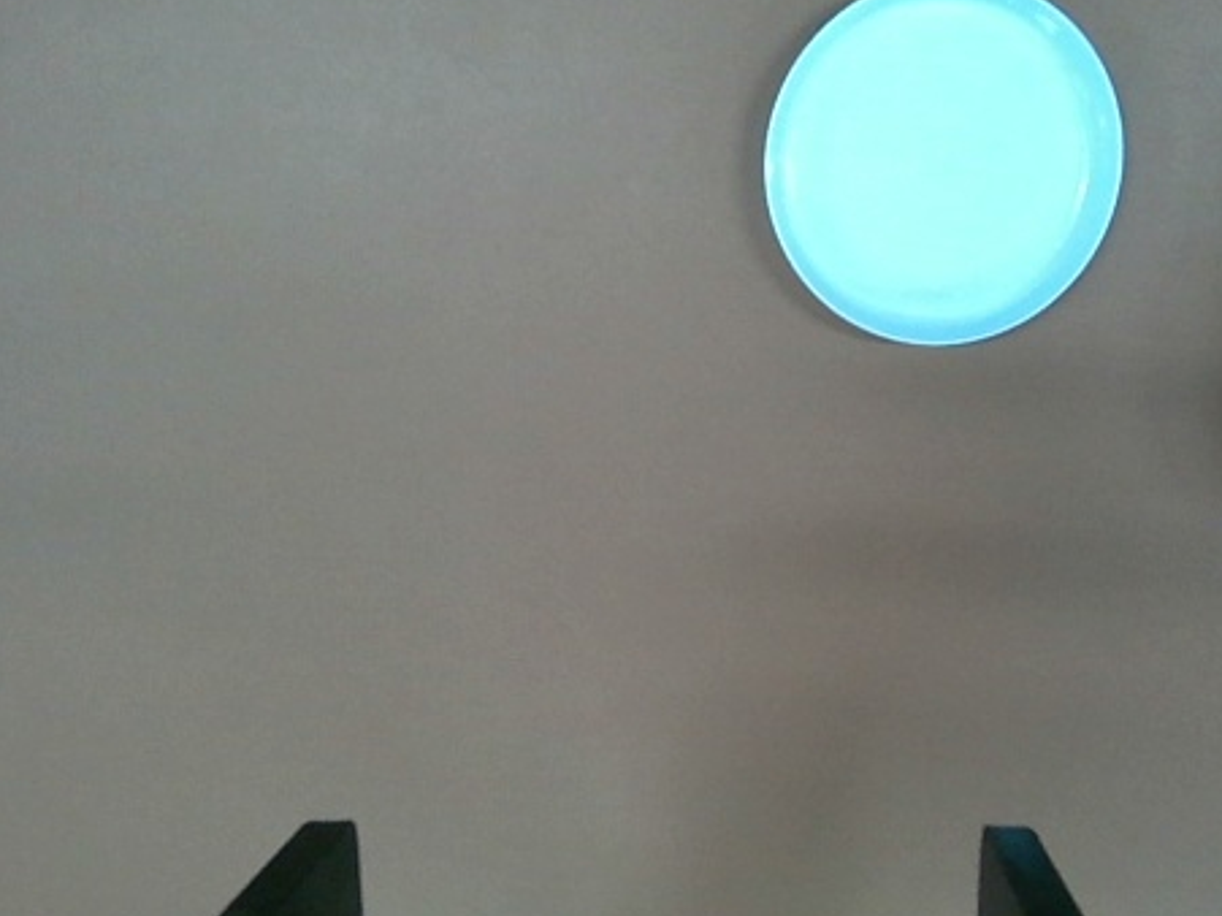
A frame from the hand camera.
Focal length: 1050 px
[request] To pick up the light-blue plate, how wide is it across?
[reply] Approx. 7.3 inches.
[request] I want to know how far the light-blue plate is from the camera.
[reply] Approx. 21.7 inches.
